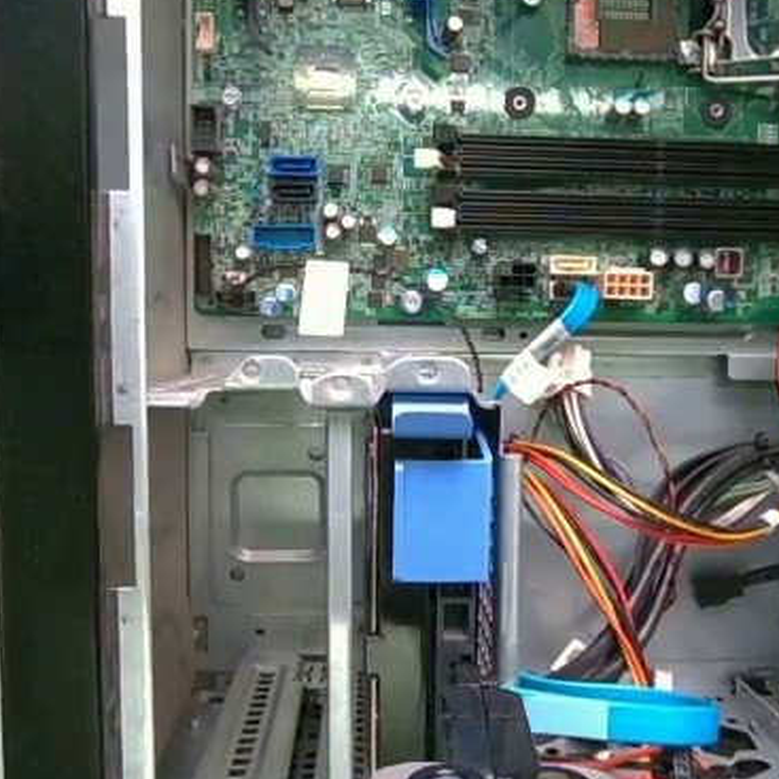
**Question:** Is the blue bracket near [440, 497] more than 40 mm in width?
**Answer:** no

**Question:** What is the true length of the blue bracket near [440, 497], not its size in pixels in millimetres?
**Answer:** 39 mm

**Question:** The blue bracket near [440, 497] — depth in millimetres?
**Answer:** 177 mm

